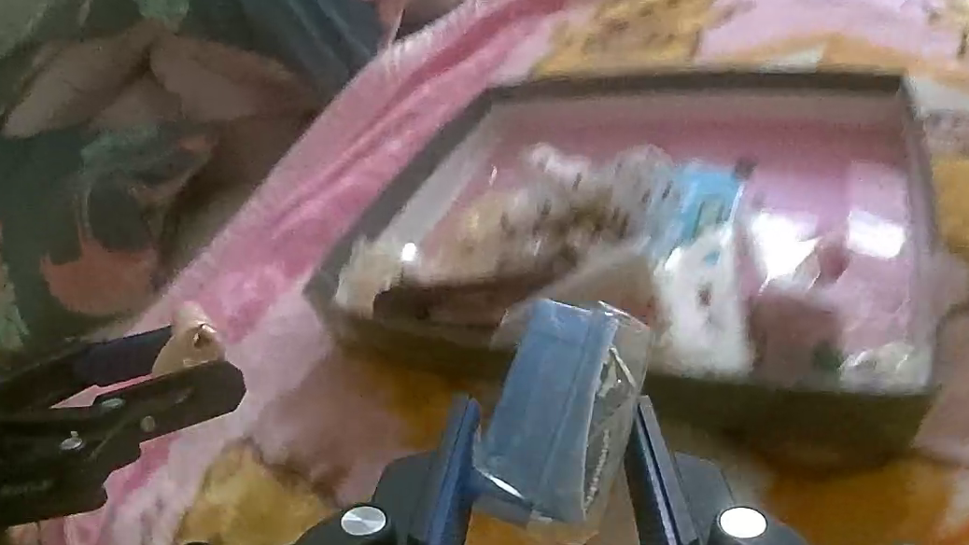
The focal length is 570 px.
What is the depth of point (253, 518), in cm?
23.2
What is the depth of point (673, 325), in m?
0.218
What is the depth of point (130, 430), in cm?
13.3
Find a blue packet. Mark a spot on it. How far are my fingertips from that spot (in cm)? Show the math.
Where the fingertips would meet: at (555, 429), depth ≈ 12.9 cm
Blue packet: at (548, 413), depth ≈ 10.7 cm
Forward = object depth - fingertip depth = 10.7 - 12.9 = -2.2 cm
Right of the fingertips ≈ -0.2 cm
Down from the fingertips ≈ -0.9 cm
Straight-line distance = √(forward² + right² + down²) = √((-2.2)² + (-0.2)² + (-0.9)²) = 2.4 cm
